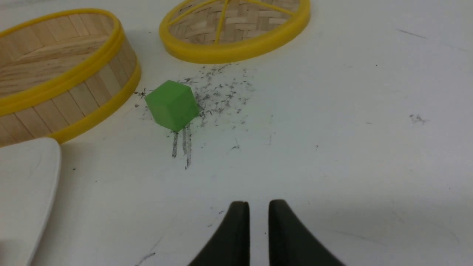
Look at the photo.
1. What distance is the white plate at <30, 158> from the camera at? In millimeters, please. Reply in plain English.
The distance from the camera to the white plate at <30, 158> is 328 millimeters.
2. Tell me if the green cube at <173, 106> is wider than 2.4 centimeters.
yep
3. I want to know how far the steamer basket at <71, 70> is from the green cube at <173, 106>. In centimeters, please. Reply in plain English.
distance from the steamer basket at <71, 70> to the green cube at <173, 106> is roughly 11.0 centimeters
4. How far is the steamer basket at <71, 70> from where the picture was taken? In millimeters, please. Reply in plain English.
From the lens, the steamer basket at <71, 70> is about 335 millimeters away.
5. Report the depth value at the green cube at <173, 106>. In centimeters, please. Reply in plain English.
The distance between the lens and the green cube at <173, 106> is 32.5 centimeters.
